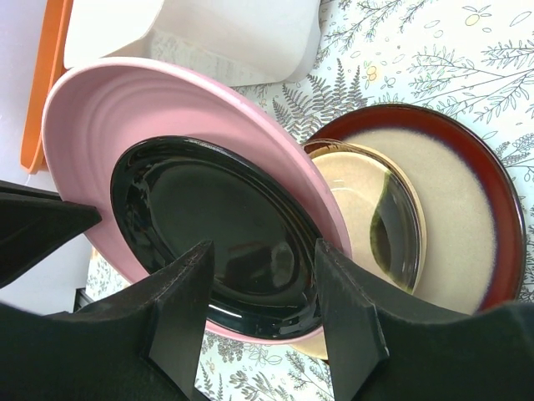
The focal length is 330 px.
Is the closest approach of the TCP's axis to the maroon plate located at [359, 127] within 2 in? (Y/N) N
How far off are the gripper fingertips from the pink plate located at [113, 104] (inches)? approx 4 in
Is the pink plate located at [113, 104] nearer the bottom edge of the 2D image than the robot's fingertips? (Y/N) N.
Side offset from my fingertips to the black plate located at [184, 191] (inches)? 2 in left, approximately.
